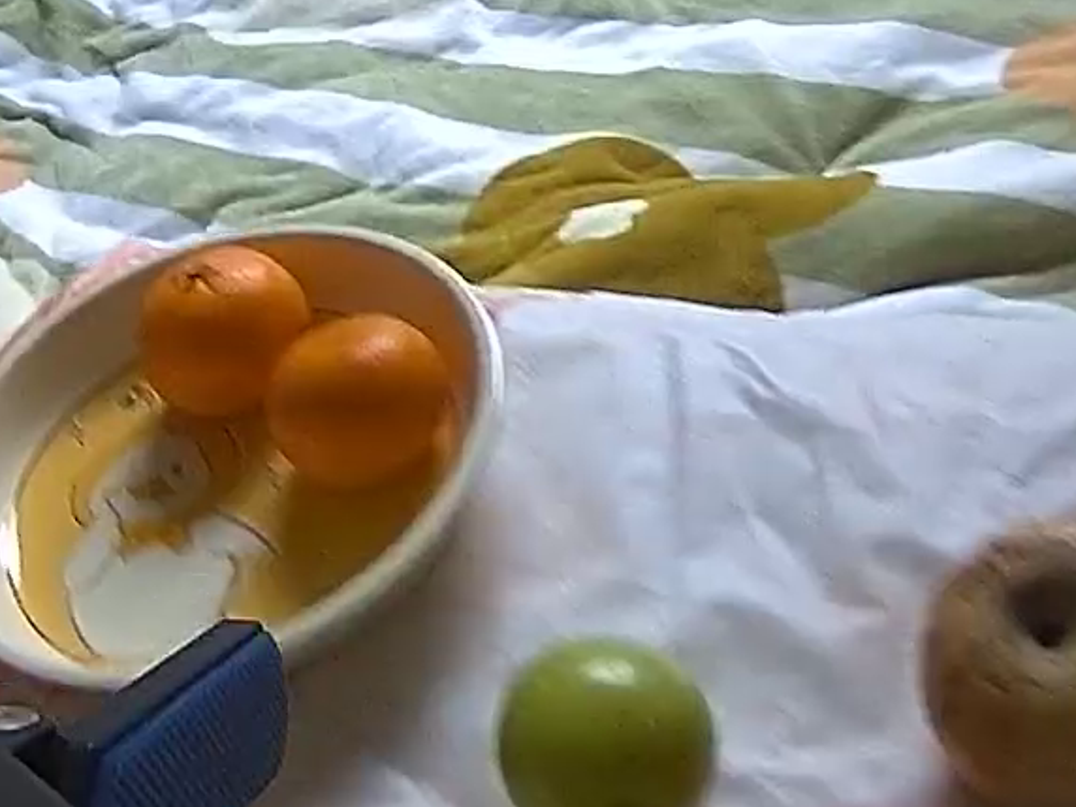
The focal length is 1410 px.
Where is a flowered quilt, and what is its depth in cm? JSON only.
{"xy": [772, 36], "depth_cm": 96.4}
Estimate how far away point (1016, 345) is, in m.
0.469
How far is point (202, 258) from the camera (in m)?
0.464
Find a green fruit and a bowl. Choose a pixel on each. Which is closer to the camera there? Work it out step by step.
Green fruit: pixel (604, 732), depth ≈ 32.0 cm
Bowl: pixel (93, 529), depth ≈ 43.6 cm
Depths: 32.0 < 43.6
Closer: green fruit
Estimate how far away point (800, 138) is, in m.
0.893
